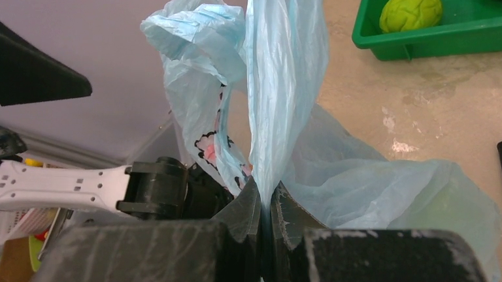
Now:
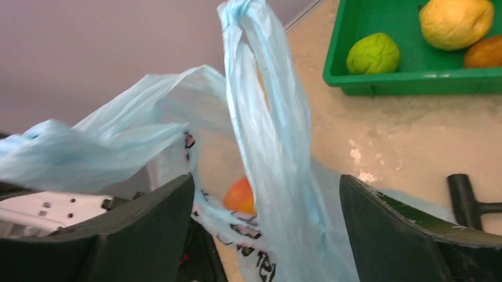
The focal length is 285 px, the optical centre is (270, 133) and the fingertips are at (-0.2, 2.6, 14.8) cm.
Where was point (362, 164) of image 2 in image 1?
[396, 133]
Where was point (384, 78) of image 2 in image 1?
[422, 33]
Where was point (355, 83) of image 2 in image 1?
[388, 42]
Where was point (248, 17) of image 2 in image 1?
out of view
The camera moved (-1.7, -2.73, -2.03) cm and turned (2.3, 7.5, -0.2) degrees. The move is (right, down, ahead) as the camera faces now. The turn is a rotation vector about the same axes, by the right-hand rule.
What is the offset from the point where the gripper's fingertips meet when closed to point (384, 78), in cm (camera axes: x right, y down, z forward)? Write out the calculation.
Match in image 1: (422, 33)
Lens distortion: small
With the camera's turn undone = (422, 33) rotated by (-2.3, -7.5, 0.2) degrees = (376, 51)
Shift in y = 51 - 78 = -27 px
Pixels from centre = 51 - 133 = -82 px
Depth = (focal length * move down - pixels from centre * move ahead) / shift = (285 * (-2.73) - (-82) * (-2.03)) / (-27) = (-778.05 - 166.46) / (-27) = -944.51 / (-27) = 35.0 cm
Right of the camera = (x - centre x) * depth / focal length = (384 - 270) * 35.0 / 285 = 14.0 cm
Down from the camera = (y - centre y) * depth / focal length = (78 - 133) * 35.0 / 285 = -6.8 cm
From the fingertips = (right, down, depth) - fingertips = (14.0, -6.8, 35.0) - (-0.2, 2.6, 14.8) = (14.2, -9.4, 20.2) cm
Would closing now pinch that exact spot? no
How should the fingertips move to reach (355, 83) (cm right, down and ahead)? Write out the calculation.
Match in image 1: (388, 42)
Lens distortion: small
With the camera's turn undone = (388, 42) rotated by (-2.3, -7.5, 0.2) degrees = (346, 58)
Shift in y = 58 - 83 = -25 px
Pixels from centre = 58 - 133 = -75 px
Depth = (focal length * move down - pixels from centre * move ahead) / shift = (285 * (-2.73) - (-75) * (-2.03)) / (-25) = (-778.05 - 152.25) / (-25) = -930.3 / (-25) = 37.2 cm
Right of the camera = (x - centre x) * depth / focal length = (355 - 270) * 37.2 / 285 = 11.1 cm
Down from the camera = (y - centre y) * depth / focal length = (83 - 133) * 37.2 / 285 = -6.5 cm
From the fingertips = (right, down, depth) - fingertips = (11.1, -6.5, 37.2) - (-0.2, 2.6, 14.8) = (11.3, -9.1, 22.4) cm
Would closing now pinch that exact spot? no
